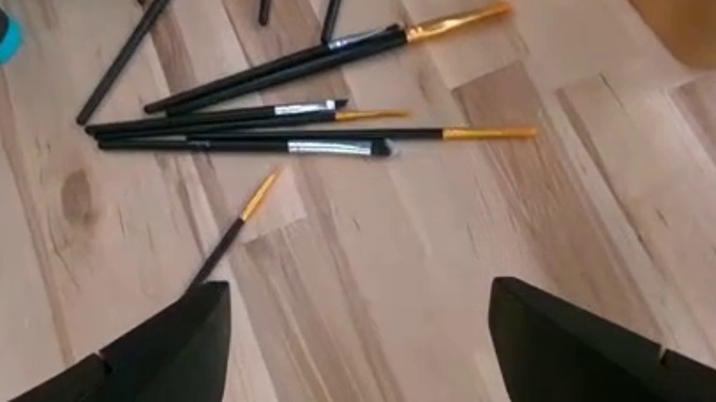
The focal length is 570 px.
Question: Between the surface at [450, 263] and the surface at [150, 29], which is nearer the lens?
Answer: The surface at [450, 263].

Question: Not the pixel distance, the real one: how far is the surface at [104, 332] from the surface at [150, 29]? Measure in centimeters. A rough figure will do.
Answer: I get 17 cm.

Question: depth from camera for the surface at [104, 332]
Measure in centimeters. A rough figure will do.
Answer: Somewhere near 27 cm.

